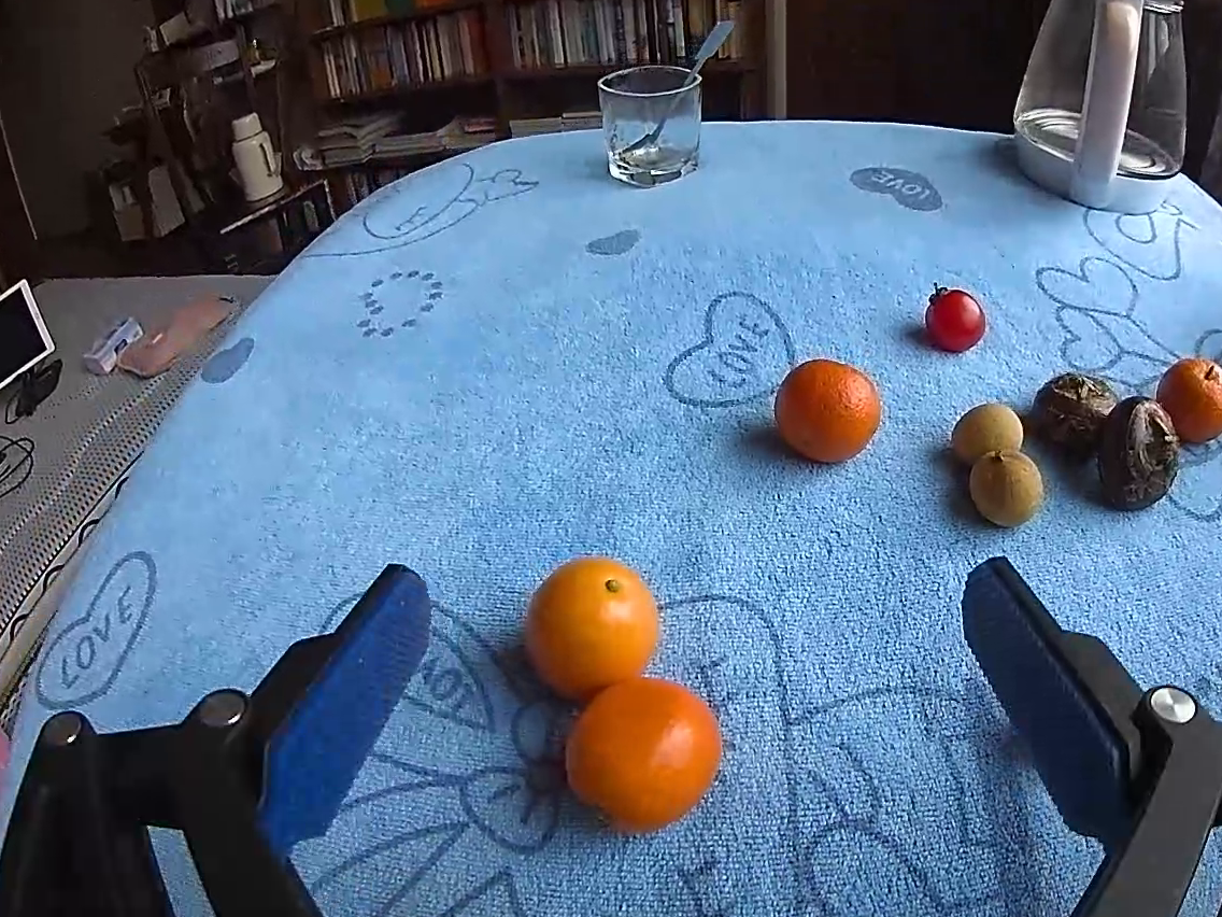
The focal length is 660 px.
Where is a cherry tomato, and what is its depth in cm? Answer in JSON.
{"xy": [955, 320], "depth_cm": 28.9}
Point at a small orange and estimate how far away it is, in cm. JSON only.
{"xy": [1197, 400], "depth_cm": 22.5}
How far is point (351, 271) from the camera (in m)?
0.365
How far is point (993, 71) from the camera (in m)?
1.727
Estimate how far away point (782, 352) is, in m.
0.299
